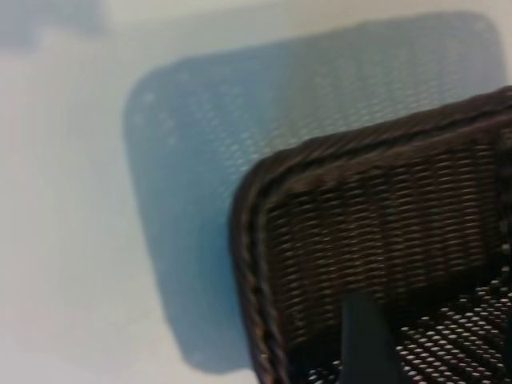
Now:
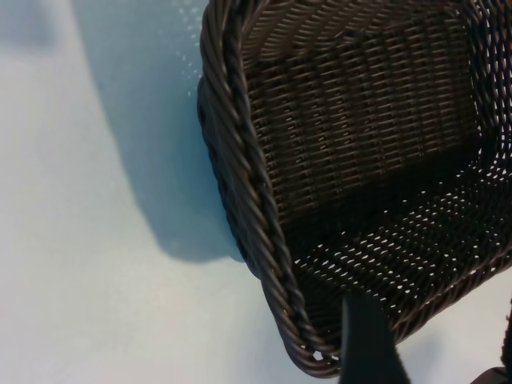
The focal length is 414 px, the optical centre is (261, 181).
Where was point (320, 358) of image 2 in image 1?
out of view
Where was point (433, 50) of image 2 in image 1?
[461, 176]
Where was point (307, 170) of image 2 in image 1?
[328, 290]
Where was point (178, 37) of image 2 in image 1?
[217, 172]
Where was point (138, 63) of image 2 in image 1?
[179, 197]
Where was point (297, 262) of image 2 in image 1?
[312, 378]
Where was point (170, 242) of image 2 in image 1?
[194, 354]
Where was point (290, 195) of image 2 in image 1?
[310, 313]
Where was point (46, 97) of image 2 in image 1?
[95, 232]
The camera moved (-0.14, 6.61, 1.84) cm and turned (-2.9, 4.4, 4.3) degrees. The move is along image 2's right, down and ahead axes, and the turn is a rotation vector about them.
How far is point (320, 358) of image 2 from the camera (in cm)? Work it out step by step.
Same point in image 1: out of view, so can't triangulate
Estimated depth ≈ 20.7 cm
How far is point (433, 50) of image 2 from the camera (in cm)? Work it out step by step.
Same point in image 1: (461, 176)
Lens distortion: small
Without the rotation = (461, 176) rotated by (2.9, -4.4, -4.3) degrees = (422, 142)
Disparity in y = 142 - 50 = 92 px
Pixels from centre = 142 - 181 = -39 px
Depth = (focal length · move down - pixels from centre · move ahead) / disparity = (414 · 6.61 - (-39) · 1.84) / 92 = (2736.54 - (-71.76)) / 92 = 2808.3 / 92 = 30.5 cm
